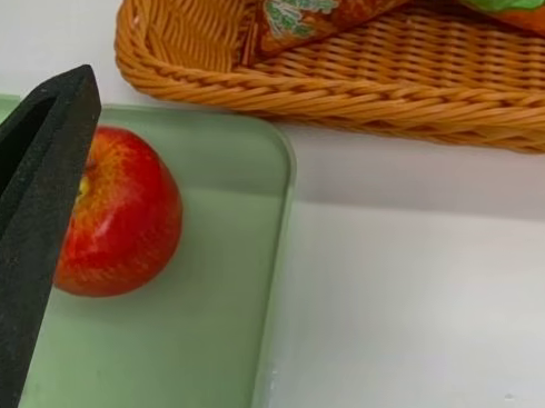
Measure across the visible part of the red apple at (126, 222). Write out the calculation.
Real size: about 7.1 cm
Opposite edges: (106, 295), (148, 145)
Size in pixels = sqrt((148 - 106)^2 + (295 - 145)^2) = 156 px
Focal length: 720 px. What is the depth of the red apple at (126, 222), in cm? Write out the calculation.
Depth = focal length * real size / size in pixels = 720 * 7.1 / 156 = 32.8 cm
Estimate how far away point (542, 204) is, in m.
0.371
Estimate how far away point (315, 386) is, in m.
0.334
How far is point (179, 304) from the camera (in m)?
0.358
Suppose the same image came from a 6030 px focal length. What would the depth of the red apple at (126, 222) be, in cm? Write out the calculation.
Depth = focal length * real size / size in pixels = 6030 * 7.1 / 156 = 274.4 cm
